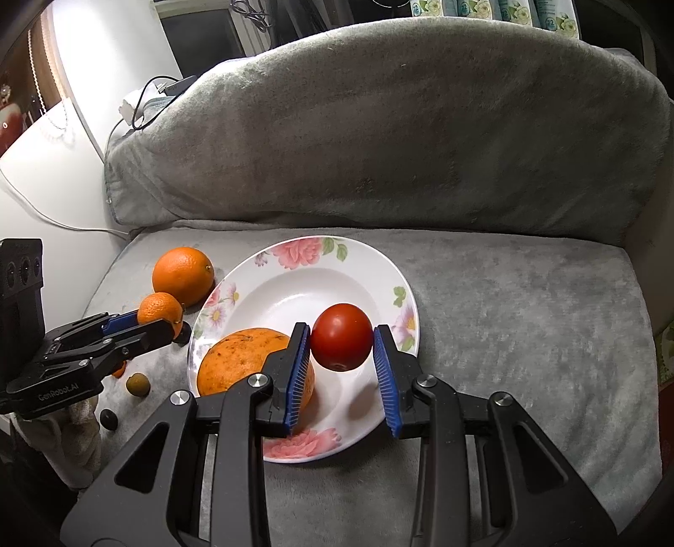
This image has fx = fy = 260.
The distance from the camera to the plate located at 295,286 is 225 mm.
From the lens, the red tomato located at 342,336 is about 111 mm away.
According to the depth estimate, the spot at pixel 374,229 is 273 mm from the camera.
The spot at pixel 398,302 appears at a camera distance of 169 mm.
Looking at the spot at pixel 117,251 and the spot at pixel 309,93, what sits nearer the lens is the spot at pixel 309,93.
